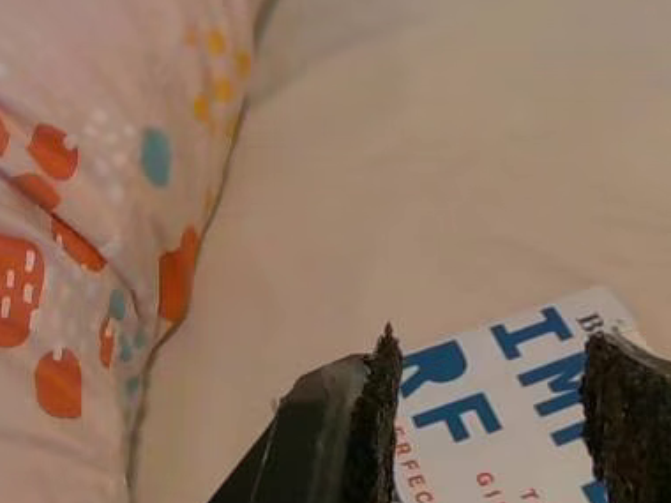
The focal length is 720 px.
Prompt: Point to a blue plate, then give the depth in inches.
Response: The camera can't see the blue plate from here.

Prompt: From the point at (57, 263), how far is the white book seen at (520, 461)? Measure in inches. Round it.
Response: ~9in

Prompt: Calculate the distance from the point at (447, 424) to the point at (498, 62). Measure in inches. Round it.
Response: ~12in

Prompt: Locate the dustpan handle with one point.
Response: I don't see any dustpan handle in this image.

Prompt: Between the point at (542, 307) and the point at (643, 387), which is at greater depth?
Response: the point at (542, 307)

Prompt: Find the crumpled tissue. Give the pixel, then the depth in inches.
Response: There isn't a crumpled tissue in this view.

